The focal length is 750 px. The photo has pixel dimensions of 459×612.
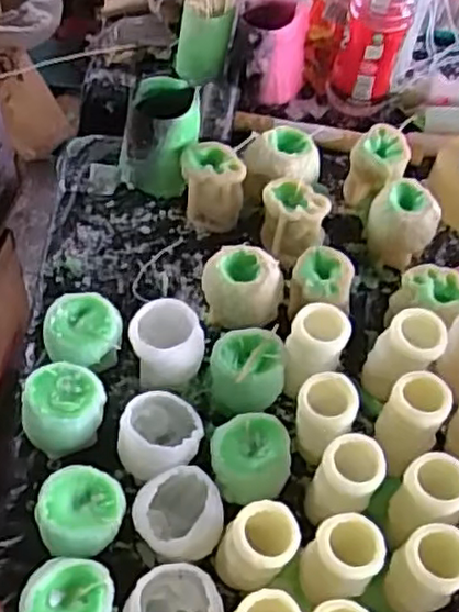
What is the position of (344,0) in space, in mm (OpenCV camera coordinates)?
(146, -392, 998)

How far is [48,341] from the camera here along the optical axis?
2.266ft

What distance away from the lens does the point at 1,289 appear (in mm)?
1301

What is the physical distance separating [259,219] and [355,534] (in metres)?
0.448

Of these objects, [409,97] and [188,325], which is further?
[409,97]

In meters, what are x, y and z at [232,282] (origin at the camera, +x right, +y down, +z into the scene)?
(0.002, -0.022, 0.744)

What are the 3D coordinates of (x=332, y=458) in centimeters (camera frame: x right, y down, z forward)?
(8.5, 12.7, 62.0)

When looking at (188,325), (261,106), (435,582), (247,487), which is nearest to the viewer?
(435,582)

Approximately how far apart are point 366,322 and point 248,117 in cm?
32.6

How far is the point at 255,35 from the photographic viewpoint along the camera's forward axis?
94.6 cm

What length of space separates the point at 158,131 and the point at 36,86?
3.460 ft

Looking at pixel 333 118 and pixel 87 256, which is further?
pixel 333 118

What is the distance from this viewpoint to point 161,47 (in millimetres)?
1038

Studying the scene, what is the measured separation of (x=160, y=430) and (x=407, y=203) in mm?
374

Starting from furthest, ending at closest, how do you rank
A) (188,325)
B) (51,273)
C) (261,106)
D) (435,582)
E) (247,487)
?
1. (261,106)
2. (51,273)
3. (188,325)
4. (247,487)
5. (435,582)

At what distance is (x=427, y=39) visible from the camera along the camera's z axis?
3.639ft

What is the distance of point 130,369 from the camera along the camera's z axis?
74.8cm

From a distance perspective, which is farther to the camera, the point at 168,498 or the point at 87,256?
the point at 87,256

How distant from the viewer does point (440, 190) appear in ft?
3.038

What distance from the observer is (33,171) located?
68.83 inches

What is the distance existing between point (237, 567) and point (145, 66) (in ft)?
2.323

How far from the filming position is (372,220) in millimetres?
848

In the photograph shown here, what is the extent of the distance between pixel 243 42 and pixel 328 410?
1.765 feet
